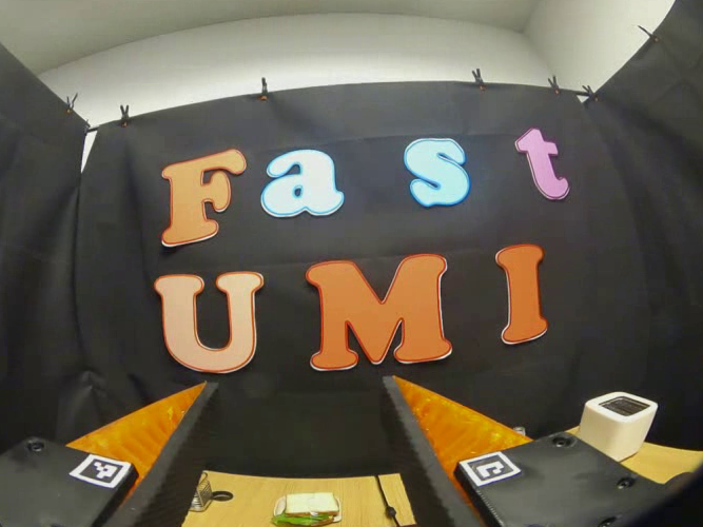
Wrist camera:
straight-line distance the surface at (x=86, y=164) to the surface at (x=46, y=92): 37.5 centimetres
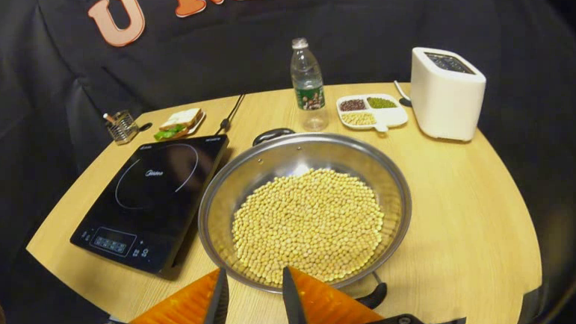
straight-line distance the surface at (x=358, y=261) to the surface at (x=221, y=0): 83.1 centimetres
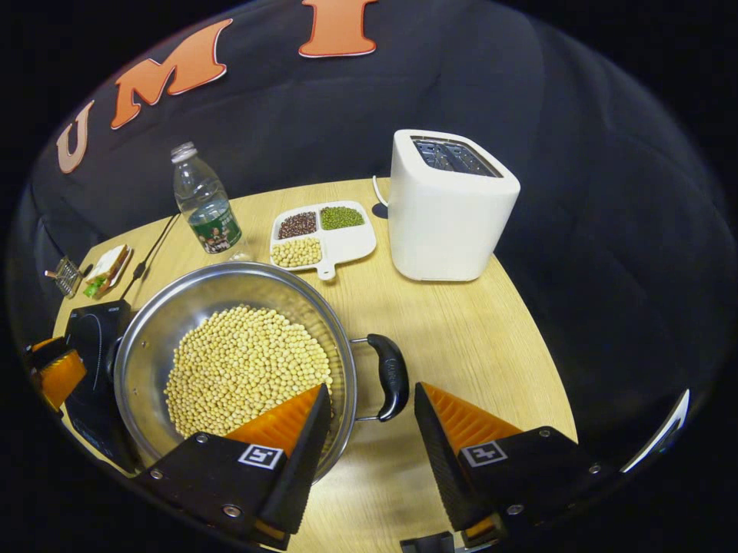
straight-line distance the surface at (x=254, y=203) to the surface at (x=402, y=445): 55.9 centimetres
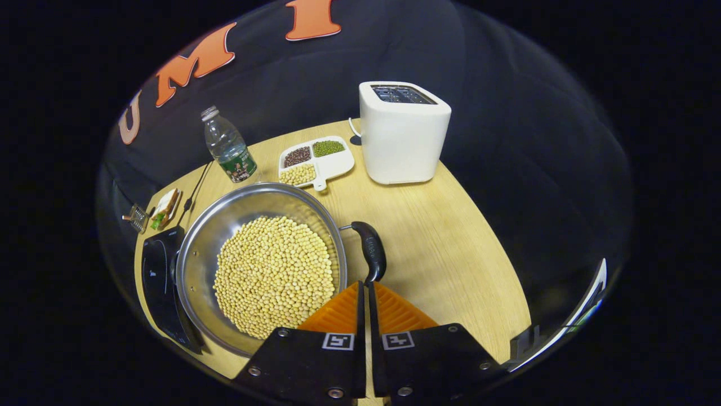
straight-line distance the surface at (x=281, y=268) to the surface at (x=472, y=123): 74.6 centimetres
